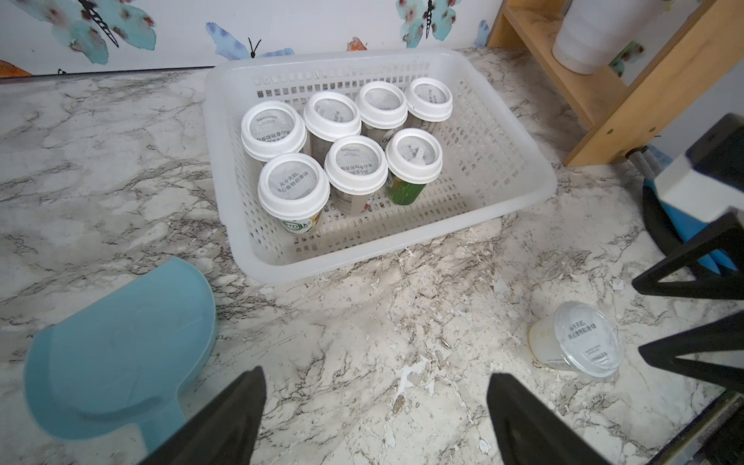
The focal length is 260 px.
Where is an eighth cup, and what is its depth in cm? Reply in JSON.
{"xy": [579, 341], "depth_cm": 27.0}
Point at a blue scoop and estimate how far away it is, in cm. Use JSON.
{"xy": [121, 341], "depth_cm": 25.1}
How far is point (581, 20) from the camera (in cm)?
44.2
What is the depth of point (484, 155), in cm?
35.0
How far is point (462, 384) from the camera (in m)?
0.29
